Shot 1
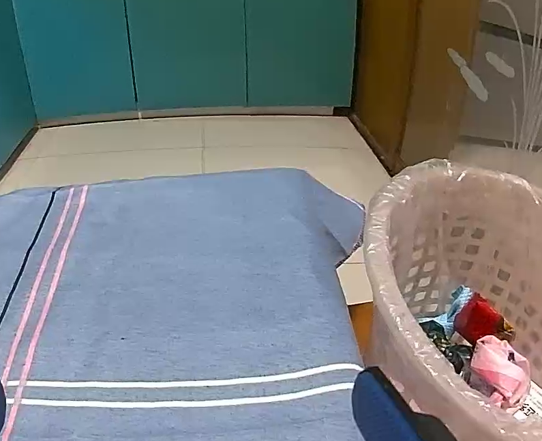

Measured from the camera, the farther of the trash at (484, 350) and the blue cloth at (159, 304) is the trash.
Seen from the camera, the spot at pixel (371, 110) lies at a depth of 149 centimetres.
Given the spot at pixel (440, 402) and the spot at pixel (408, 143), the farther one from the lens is the spot at pixel (408, 143).
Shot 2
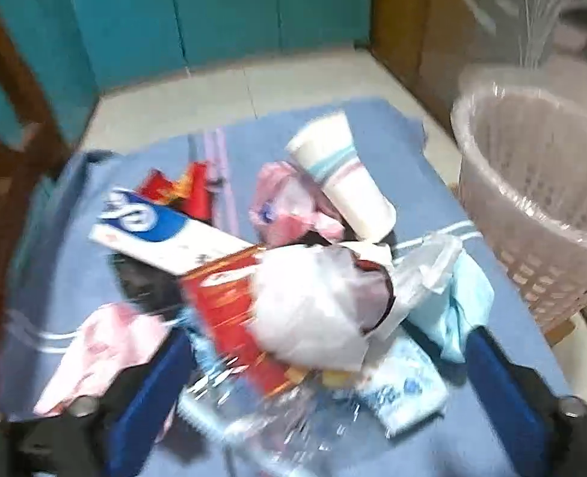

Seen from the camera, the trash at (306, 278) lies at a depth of 18 centimetres.
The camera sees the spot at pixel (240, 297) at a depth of 22 centimetres.
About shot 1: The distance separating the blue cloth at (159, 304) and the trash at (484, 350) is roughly 27 centimetres.
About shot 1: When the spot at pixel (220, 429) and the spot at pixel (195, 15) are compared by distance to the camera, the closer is the spot at pixel (220, 429).
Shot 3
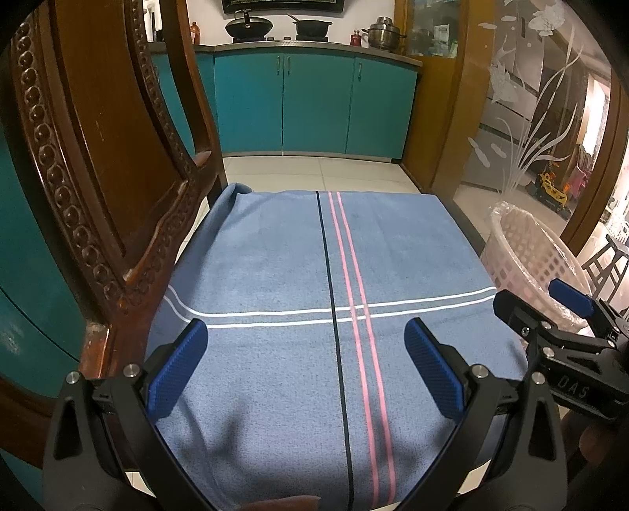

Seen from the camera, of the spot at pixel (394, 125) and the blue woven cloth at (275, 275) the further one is the spot at pixel (394, 125).
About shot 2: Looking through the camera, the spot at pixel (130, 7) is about 115 centimetres away.
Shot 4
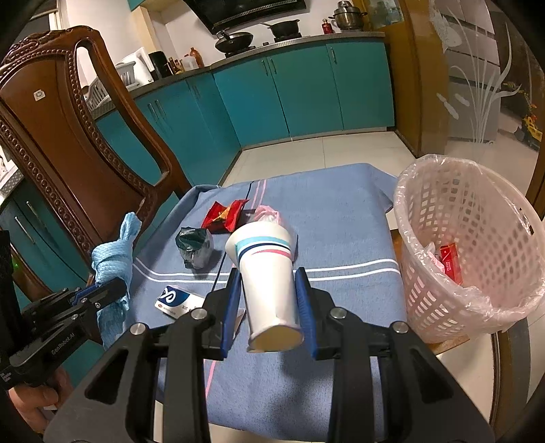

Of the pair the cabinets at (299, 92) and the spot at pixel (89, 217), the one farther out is the cabinets at (299, 92).
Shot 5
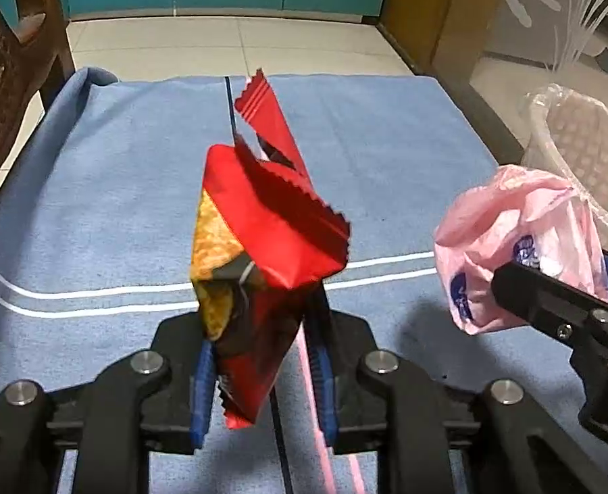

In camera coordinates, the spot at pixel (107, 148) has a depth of 30 centimetres.
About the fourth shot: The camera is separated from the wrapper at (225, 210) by 35 centimetres.
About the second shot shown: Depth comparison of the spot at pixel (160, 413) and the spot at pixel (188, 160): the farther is the spot at pixel (188, 160).
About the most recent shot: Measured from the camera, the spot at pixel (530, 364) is 24 centimetres away.
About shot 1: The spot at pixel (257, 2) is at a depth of 135 centimetres.
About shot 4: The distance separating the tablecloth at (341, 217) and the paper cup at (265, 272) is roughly 23 centimetres.
